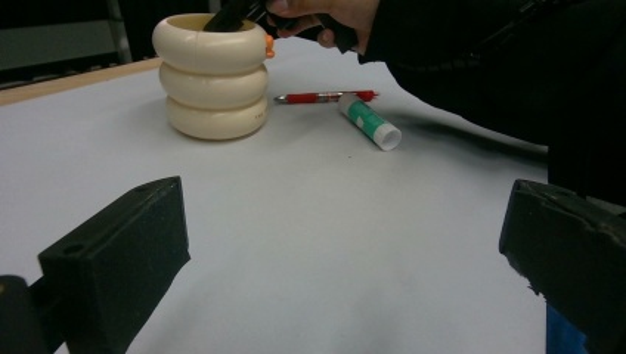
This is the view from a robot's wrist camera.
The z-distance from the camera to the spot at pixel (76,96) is 36.2 cm.
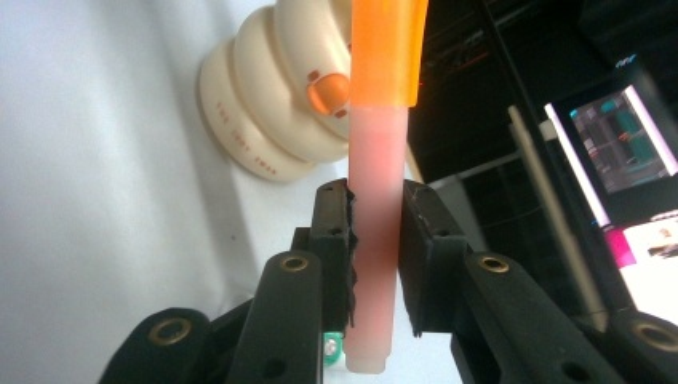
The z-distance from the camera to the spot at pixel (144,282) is 15.2 cm.
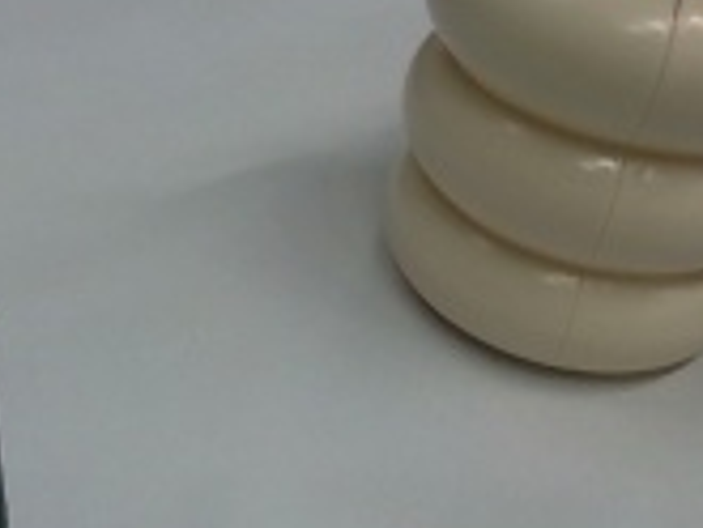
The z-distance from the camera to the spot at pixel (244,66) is 35.0 cm.
